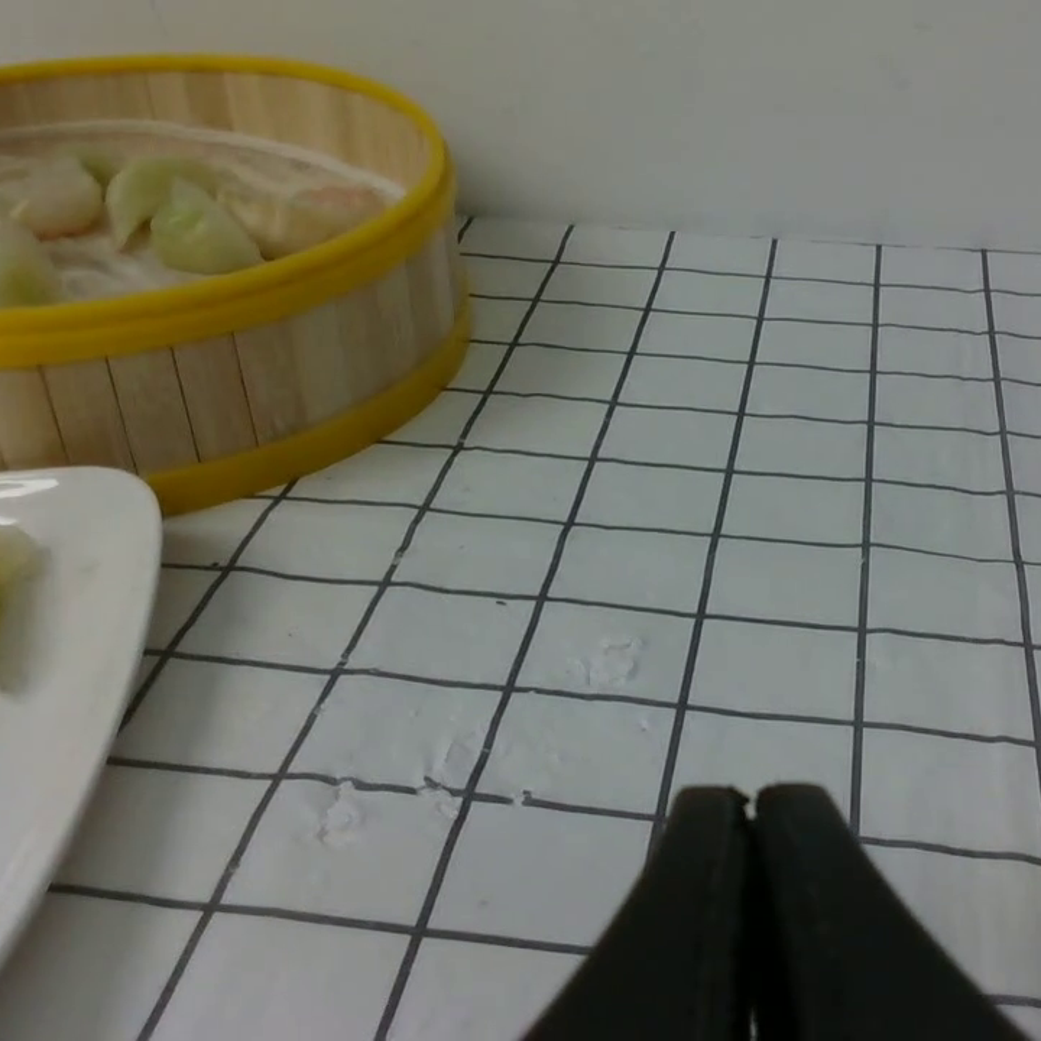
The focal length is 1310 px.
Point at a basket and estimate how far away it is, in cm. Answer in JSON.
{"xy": [221, 380], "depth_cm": 40.3}
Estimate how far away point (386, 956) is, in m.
0.28
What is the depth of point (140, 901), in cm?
29.5
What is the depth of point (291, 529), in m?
0.41
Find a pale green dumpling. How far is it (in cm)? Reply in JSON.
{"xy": [201, 243], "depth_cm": 48.1}
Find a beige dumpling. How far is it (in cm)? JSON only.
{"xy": [16, 279], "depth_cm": 44.0}
